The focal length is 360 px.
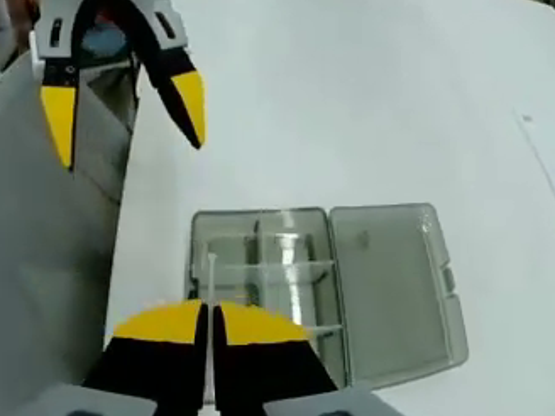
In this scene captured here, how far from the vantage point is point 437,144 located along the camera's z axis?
1.381 feet

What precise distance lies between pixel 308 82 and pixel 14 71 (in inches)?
14.01

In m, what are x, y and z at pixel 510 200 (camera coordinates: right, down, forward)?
(0.298, 0.005, 0.387)

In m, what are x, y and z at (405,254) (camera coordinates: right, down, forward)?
(0.119, 0.046, 0.318)

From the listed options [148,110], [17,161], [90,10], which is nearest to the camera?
[90,10]

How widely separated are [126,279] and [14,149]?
157 mm

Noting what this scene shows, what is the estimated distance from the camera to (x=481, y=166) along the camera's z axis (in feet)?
1.342

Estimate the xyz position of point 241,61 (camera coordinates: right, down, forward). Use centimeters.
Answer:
(-4.7, -20.3, 46.7)

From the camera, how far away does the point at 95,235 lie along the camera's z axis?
0.341 meters

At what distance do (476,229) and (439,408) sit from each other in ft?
0.643

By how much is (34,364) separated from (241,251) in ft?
0.696

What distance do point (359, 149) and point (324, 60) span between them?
0.166m

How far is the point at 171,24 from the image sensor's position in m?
0.207

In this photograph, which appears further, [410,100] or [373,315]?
[410,100]

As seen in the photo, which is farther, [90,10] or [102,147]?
[102,147]

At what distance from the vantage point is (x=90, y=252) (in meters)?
0.330

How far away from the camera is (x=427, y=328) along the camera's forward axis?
0.939 ft

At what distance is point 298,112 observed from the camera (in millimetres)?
425

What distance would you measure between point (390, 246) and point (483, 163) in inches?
8.20

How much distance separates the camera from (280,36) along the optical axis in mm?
506

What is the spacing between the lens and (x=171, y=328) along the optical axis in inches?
3.61

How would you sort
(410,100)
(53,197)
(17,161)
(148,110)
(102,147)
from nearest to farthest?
1. (17,161)
2. (53,197)
3. (102,147)
4. (148,110)
5. (410,100)
